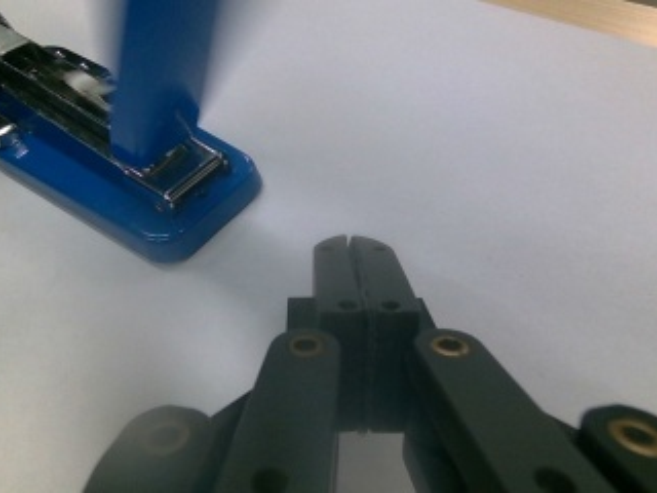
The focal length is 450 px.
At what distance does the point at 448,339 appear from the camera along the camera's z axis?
2.74 inches

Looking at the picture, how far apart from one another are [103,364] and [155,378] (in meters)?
0.016

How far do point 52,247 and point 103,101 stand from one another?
51 mm

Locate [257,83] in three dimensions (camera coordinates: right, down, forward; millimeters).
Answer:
(-33, -75, 203)

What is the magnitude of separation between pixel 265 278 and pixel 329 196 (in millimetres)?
40

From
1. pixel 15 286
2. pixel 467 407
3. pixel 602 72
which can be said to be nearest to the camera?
pixel 467 407

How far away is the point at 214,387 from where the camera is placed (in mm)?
116

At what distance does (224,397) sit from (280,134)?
4.23 inches

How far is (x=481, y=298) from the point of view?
13.4 cm

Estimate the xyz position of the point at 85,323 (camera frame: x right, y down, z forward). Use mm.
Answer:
(-71, 22, 126)

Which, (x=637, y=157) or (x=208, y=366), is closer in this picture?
(x=208, y=366)

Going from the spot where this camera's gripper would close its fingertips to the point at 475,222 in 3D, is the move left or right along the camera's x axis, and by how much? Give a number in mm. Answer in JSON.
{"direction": "right", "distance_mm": 45}

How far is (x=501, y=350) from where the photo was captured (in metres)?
0.124

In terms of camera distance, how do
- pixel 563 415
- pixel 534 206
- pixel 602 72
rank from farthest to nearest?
pixel 602 72
pixel 534 206
pixel 563 415

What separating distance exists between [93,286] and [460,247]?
0.116 m

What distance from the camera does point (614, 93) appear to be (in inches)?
7.81

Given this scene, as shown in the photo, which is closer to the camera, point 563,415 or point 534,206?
point 563,415

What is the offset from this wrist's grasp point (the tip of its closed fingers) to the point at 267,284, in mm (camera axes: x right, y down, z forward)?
(-22, 5, 23)

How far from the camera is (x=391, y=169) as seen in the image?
0.168 metres

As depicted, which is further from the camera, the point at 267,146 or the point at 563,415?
the point at 267,146

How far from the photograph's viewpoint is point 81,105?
0.143 metres

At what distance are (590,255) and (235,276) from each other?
0.112m

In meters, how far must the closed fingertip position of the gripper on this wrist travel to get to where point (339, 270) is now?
0.027

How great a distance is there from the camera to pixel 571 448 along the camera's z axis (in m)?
0.049

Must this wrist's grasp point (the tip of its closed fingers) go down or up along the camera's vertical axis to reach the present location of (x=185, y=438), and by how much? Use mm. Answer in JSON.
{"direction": "down", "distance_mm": 16}

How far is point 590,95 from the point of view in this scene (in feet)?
0.646

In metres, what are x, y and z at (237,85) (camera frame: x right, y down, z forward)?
(-0.042, -0.074, 0.201)
